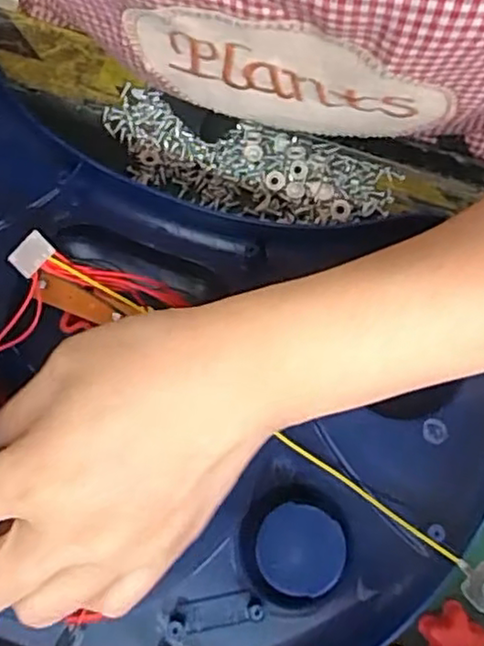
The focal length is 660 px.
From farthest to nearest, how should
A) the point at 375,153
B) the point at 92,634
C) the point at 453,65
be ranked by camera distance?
the point at 375,153, the point at 92,634, the point at 453,65

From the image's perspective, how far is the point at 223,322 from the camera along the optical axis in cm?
21.6

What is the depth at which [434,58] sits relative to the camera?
0.640ft

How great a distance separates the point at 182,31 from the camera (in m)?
0.235

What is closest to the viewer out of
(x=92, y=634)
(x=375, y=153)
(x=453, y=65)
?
(x=453, y=65)

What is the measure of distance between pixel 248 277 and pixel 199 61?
96mm

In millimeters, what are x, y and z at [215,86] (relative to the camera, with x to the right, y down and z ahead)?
(-11, -103, 274)

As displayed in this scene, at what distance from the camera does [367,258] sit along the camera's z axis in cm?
22.4

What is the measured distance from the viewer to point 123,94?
0.349m

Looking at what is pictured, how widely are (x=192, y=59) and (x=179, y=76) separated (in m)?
0.018

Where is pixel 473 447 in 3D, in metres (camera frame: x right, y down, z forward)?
(0.093, 0.048, 0.270)

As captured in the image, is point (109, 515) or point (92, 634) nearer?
point (109, 515)

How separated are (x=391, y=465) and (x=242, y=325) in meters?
0.100

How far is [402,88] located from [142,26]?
106 mm

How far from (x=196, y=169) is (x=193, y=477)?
0.570 feet

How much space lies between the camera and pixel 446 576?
24.6 cm

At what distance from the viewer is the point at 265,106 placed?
0.282 metres

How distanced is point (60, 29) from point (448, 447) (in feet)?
0.982

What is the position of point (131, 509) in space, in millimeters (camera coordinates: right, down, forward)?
(-34, 57, 217)

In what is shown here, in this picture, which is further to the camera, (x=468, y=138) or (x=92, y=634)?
(x=468, y=138)

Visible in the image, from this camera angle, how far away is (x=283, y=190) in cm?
33.3

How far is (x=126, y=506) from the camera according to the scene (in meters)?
0.216

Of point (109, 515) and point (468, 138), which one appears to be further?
point (468, 138)
